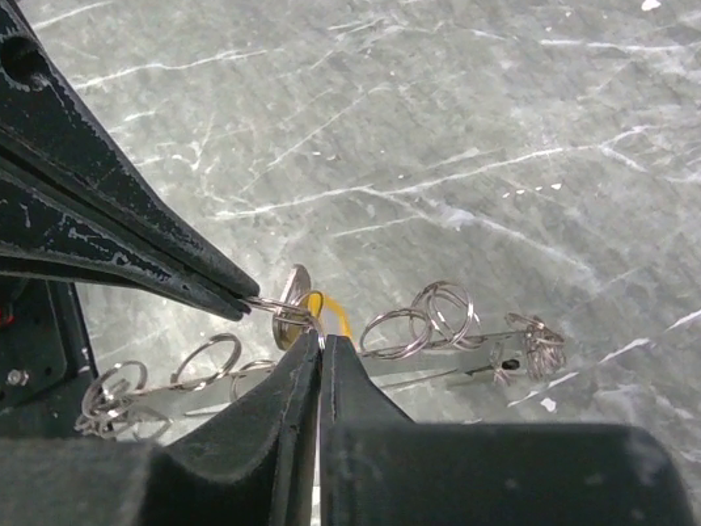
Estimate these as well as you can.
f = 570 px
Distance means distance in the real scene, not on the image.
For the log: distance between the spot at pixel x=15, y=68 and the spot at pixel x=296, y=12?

367 millimetres

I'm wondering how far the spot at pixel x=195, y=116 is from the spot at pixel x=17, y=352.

212 millimetres

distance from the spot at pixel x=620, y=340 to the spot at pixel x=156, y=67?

387 millimetres

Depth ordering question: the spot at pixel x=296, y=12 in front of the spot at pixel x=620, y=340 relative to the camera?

Nope

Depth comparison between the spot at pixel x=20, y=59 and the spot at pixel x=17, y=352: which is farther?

The spot at pixel x=17, y=352

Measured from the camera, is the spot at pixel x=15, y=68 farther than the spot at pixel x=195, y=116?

Nope

